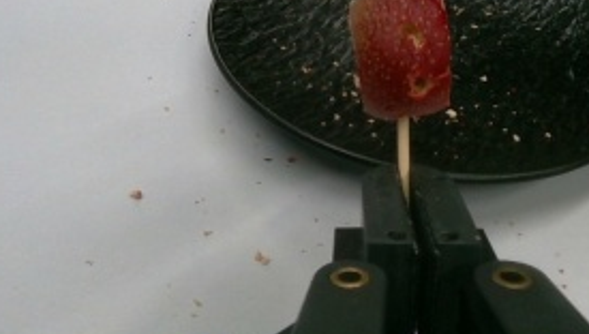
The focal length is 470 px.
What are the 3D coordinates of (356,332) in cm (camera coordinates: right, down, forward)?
(0.8, 2.2, 5.9)

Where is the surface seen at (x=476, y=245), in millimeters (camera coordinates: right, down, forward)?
(30, 13, 73)

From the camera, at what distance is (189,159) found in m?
0.192

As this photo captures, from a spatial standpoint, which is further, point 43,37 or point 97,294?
point 43,37

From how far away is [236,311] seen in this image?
148mm

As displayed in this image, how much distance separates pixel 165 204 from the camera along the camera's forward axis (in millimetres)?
177

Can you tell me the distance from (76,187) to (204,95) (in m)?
0.066

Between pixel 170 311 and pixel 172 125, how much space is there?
85 millimetres

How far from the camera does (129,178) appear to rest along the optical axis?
0.608ft

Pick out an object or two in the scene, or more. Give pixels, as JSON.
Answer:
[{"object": "skewer", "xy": [401, 150]}]

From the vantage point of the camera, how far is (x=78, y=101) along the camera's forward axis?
21.5 cm

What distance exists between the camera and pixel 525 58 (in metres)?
0.222

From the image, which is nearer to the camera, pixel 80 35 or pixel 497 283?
pixel 497 283

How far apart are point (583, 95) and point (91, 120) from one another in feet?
0.706

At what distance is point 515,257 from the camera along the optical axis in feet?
0.515

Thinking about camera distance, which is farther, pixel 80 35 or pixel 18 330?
pixel 80 35

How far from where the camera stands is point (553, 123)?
0.598ft

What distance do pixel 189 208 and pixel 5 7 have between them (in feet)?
0.569
